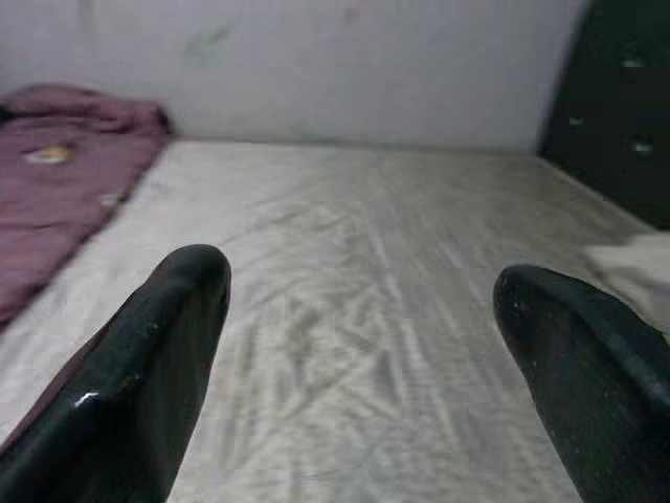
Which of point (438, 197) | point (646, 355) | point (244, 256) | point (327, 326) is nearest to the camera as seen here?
point (646, 355)

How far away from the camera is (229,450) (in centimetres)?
47.0

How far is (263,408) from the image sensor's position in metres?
0.523

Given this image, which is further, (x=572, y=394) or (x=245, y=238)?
(x=245, y=238)

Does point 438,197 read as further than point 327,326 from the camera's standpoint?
Yes

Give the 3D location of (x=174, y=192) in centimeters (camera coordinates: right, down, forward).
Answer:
(-39.1, -14.2, 101.5)

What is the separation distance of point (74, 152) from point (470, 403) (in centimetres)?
109.7

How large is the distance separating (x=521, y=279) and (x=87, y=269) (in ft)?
2.612

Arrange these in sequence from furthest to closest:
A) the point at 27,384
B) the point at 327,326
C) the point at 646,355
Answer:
the point at 327,326 > the point at 27,384 > the point at 646,355

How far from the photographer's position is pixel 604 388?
0.065 meters

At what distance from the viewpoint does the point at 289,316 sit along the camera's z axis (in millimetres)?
670

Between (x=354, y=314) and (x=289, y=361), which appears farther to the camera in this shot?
(x=354, y=314)

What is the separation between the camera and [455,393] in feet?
1.862

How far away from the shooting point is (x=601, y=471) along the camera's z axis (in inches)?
2.64

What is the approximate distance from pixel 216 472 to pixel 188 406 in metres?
0.433

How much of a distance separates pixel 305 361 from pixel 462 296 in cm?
32.5

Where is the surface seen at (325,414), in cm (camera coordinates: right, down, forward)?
(-1.5, 20.0, 52.1)

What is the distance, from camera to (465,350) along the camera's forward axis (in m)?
0.639

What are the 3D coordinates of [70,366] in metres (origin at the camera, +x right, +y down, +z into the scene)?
(-0.039, 0.017, 0.061)

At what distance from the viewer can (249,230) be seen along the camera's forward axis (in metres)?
0.890

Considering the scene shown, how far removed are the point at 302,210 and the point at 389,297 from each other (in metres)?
0.355

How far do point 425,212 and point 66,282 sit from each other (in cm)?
76.5

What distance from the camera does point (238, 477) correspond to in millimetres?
446
